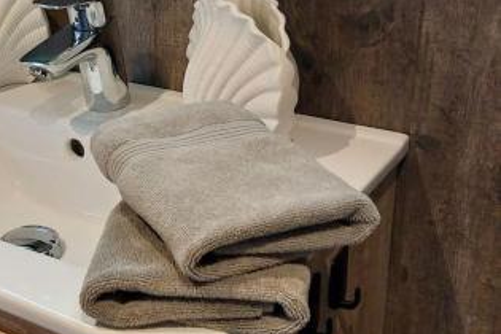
Q1. How far into the scene is the chrome faucet, counting from the camera?
A1. Roughly 1.31 m.

Q2. In three-dimensional space, how far apart are the grey folded towel located at (213, 223) and the chrome faucet located at (80, 50)?
A2. 0.38 m or so.

Q3. Depth to the grey folded towel located at (213, 223), please.
A3. Roughly 0.98 m.

Q4. How far is the faucet lever handle from where the picture was taken?
A4. 1.31 m or so.

Q5. What margin of depth does the spot at (454, 172) have over the spot at (166, 290)?
A5. About 0.23 m.

Q6. Would the spot at (345, 205) be more than 0.5 m from the camera in this shot?
A6. Yes.

